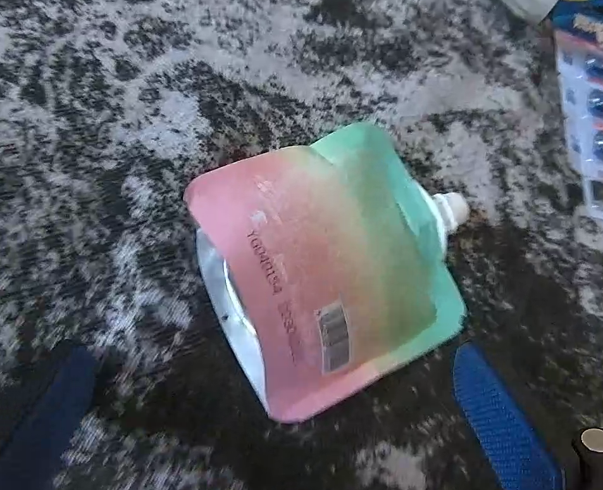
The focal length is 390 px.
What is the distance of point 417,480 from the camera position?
12.5 centimetres

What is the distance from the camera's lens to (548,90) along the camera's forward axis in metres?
0.19

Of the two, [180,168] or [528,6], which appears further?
[528,6]

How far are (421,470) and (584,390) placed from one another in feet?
0.27

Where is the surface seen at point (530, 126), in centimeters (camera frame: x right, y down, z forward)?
(10.4, -5.0, 17.7)

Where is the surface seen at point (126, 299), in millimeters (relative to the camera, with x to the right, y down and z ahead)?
(-45, 15, 109)

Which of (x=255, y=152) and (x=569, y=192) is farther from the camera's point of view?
(x=569, y=192)

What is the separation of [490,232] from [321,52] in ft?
0.29

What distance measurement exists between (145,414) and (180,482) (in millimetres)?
21

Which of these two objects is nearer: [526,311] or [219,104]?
[219,104]

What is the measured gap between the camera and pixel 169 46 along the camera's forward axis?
0.13 m

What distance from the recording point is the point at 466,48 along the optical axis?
0.576 feet

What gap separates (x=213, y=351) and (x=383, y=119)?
9.4 cm

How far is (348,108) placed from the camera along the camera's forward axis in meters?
0.14

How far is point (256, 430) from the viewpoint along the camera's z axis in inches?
4.49

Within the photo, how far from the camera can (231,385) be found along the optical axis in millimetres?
114

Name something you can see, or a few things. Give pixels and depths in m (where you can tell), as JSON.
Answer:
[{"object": "table", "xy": [25, 95], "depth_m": 0.111}, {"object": "pouch", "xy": [325, 266]}]

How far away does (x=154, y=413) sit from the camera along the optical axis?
0.346 feet
